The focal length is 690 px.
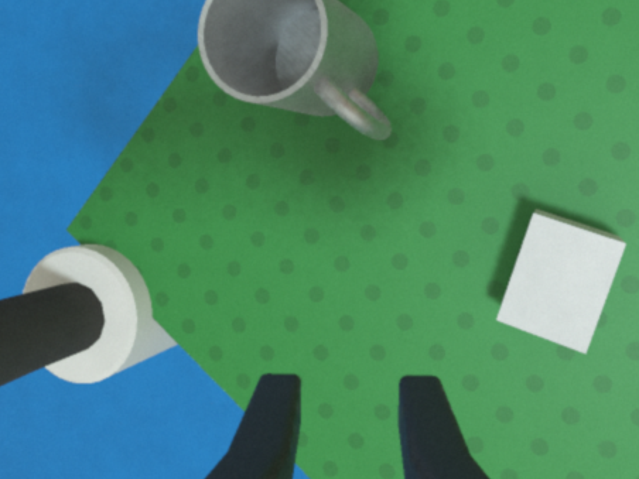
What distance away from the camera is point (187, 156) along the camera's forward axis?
17.57 inches

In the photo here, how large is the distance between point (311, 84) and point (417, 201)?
109 mm

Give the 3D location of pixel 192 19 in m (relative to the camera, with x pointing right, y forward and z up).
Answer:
(-0.229, 1.240, 0.400)

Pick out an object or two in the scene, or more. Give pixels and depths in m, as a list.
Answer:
- mug [282,43]: 0.413 m
- block [561,280]: 0.342 m

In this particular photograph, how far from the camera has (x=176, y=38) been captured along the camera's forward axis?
4.119ft

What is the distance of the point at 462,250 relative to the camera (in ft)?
1.290

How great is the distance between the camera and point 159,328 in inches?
18.84

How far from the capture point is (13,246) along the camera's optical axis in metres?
1.422

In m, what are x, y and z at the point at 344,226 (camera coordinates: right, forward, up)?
(0.015, 0.416, 0.008)

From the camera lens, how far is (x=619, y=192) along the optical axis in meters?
0.362

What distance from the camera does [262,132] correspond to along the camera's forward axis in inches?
16.82

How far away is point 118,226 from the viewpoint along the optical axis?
46.9cm
